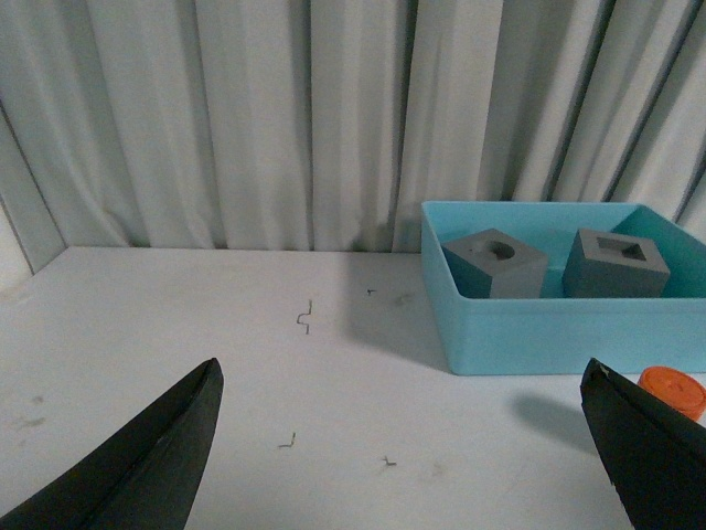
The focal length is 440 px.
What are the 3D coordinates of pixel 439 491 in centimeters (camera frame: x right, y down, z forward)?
(7.0, 17.8, 35.4)

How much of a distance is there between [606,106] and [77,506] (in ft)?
2.15

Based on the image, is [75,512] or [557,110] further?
[557,110]

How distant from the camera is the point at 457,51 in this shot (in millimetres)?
507

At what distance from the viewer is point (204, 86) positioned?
0.55m

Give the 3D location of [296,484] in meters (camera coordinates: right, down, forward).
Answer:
(-0.046, 0.174, 0.359)

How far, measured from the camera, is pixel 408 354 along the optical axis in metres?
0.49

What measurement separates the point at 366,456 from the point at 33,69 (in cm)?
58.0

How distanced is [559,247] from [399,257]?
233 mm

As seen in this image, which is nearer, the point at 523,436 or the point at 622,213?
the point at 523,436

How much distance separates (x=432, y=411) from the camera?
42.5 cm

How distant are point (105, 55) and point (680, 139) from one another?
0.73 metres

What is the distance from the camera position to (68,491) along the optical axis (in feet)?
0.20

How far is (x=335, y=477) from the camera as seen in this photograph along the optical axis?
0.36 meters

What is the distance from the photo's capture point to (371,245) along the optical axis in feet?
2.25

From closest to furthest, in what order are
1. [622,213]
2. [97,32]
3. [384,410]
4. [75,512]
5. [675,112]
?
1. [75,512]
2. [384,410]
3. [97,32]
4. [675,112]
5. [622,213]

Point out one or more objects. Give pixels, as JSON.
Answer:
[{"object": "box", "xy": [552, 326]}]

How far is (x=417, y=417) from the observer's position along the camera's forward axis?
417mm
